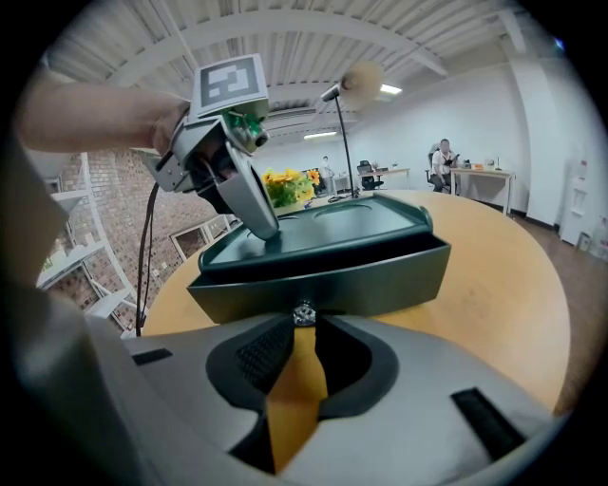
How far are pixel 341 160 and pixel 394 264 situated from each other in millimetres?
5735

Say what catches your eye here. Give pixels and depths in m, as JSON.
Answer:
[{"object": "small metal knob", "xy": [304, 312], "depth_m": 0.103}]

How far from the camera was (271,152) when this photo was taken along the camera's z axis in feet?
15.020

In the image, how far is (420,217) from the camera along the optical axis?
10.4cm

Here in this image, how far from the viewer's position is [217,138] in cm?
9.6

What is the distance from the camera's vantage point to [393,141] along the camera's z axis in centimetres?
323.0

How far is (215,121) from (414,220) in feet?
0.608

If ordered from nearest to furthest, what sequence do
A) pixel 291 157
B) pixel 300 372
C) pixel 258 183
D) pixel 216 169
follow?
pixel 300 372 → pixel 216 169 → pixel 258 183 → pixel 291 157

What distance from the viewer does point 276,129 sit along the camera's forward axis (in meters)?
3.713

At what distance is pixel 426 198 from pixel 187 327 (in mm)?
640

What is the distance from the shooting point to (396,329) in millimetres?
63

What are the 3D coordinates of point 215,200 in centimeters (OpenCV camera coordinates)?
(-11.6, -5.2, 16.4)

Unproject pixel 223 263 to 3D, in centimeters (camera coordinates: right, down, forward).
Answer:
(-8.0, 2.3, 12.9)

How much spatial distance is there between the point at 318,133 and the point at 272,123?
1988 mm

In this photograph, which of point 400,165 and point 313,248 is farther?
point 400,165

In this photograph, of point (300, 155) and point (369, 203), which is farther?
point (300, 155)

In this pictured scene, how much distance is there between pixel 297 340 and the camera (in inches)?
4.33

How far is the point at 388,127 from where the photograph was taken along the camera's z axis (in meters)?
3.168
